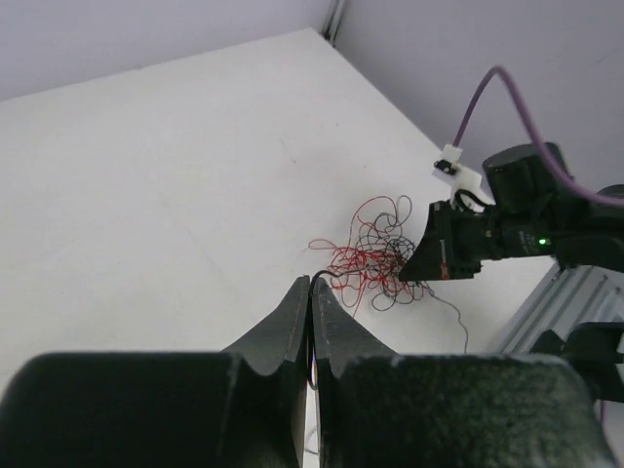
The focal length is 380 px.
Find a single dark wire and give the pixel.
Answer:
(325,272)

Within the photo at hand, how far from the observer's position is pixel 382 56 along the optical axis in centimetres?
85.0

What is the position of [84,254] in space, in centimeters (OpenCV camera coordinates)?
(-26.1, 1.4, 47.7)

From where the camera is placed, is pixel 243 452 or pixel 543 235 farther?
pixel 543 235

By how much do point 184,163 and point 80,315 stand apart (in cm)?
25.9

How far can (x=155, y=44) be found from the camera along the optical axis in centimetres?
64.9

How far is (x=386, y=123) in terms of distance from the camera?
76.3 centimetres

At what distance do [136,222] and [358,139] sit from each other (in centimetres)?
41.7

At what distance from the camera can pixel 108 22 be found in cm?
57.1

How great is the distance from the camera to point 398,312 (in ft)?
1.773

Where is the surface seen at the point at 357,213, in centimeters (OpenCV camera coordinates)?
(9.5, -4.9, 61.6)

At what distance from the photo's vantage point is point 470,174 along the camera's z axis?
1.516 ft

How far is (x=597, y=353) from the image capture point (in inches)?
16.95

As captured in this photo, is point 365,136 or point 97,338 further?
point 365,136

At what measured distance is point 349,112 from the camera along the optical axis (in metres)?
0.751

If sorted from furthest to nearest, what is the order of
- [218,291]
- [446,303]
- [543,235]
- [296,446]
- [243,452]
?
[446,303] > [218,291] > [543,235] > [296,446] > [243,452]

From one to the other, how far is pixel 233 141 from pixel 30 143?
0.279m

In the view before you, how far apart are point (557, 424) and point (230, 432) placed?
26 mm
